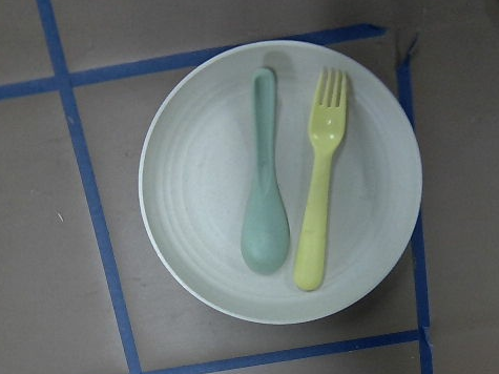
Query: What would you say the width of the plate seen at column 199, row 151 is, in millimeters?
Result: about 199 mm
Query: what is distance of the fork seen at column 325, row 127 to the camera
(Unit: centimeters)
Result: about 34.1 cm
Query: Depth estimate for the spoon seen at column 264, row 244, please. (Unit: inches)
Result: about 14.8 in
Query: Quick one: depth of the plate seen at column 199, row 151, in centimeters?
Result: about 35.5 cm
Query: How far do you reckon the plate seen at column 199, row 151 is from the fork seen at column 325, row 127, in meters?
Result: about 0.092 m
